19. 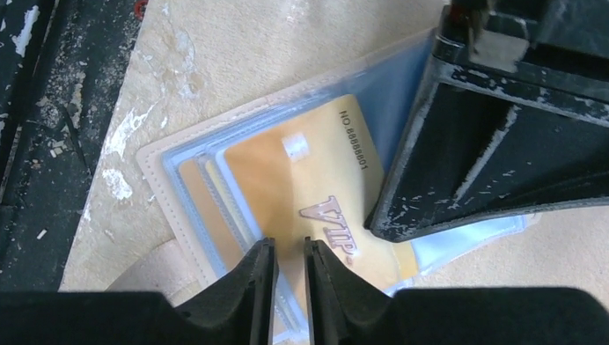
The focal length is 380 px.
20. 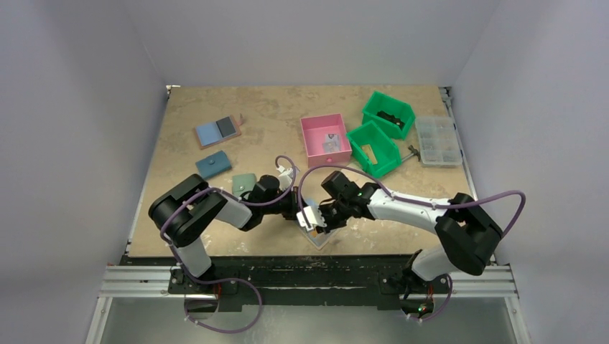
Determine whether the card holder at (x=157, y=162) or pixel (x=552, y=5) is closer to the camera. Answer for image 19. Pixel (x=552, y=5).
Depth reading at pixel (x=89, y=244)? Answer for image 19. 161 millimeters.
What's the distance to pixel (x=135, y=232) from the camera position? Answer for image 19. 164 millimeters.
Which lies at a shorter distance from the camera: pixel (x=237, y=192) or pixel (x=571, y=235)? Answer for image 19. Pixel (x=237, y=192).
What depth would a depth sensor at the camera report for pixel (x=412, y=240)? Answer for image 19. 168 millimeters.
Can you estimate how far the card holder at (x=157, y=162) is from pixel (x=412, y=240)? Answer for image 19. 115 millimeters.
